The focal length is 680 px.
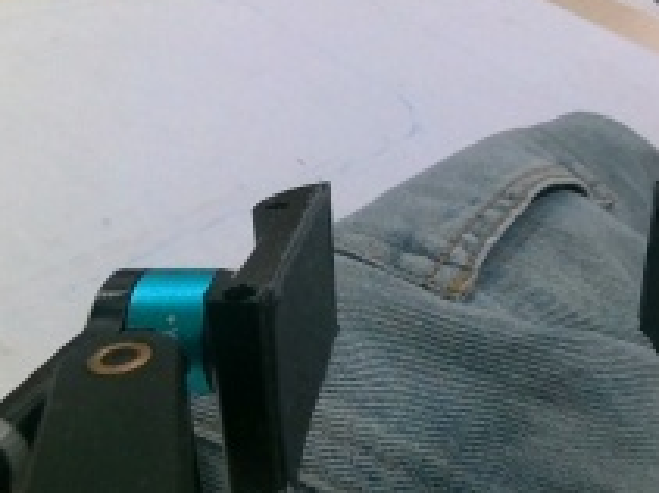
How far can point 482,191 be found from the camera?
0.17 m

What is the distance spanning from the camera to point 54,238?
0.23m

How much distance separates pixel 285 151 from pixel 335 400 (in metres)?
0.17

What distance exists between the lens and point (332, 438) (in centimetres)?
11.2

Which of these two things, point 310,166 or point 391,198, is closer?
point 391,198

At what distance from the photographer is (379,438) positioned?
11.7cm

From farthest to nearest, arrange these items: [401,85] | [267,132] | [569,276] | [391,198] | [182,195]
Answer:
[401,85]
[267,132]
[182,195]
[391,198]
[569,276]

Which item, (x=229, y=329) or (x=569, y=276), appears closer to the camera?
(x=229, y=329)

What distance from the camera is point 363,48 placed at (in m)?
0.36

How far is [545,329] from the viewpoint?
0.13m

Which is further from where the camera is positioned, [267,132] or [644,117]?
[644,117]

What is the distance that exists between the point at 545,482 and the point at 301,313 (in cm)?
6.3

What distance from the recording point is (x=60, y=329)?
0.664 feet

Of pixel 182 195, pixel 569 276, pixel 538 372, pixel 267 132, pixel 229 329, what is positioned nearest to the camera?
pixel 229 329

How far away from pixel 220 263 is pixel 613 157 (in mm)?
132

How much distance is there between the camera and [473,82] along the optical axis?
34.3cm

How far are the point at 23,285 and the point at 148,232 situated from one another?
0.132 ft

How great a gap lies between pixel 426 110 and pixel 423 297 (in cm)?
18.6

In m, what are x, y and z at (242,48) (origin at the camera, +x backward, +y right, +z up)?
(-0.345, -0.042, 0.099)

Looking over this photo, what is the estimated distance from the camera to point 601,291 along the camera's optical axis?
153mm

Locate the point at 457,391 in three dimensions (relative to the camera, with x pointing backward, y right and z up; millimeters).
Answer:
(-133, 26, -29)

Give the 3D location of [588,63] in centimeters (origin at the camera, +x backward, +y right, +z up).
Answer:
(-37.7, 15.2, 10.7)
